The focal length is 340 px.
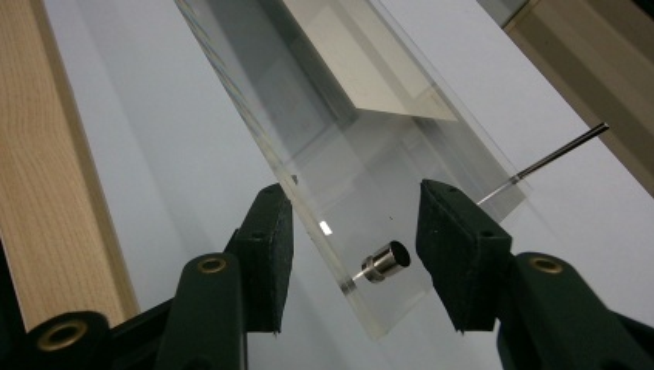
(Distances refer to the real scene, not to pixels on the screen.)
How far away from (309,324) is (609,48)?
1442mm

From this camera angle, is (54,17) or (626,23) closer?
(54,17)

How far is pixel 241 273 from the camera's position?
0.07 meters

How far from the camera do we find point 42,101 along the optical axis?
163 millimetres

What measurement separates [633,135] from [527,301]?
1.48 metres

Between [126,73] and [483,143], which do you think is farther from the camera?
[483,143]

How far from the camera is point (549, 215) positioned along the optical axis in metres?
0.26

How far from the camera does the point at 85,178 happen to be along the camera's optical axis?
152mm

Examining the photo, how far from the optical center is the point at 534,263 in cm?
6.8

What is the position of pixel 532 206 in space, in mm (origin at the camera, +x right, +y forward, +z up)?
(158, 257, -17)

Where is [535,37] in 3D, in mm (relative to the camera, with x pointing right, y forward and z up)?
(781, 1247, 550)

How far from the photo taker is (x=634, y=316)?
239 millimetres

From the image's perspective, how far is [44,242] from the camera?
0.13 meters

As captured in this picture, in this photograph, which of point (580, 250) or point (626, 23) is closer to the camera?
point (580, 250)

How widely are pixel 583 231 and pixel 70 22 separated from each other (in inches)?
14.79

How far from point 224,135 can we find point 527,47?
146.6cm

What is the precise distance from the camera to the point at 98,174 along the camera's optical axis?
0.15 meters
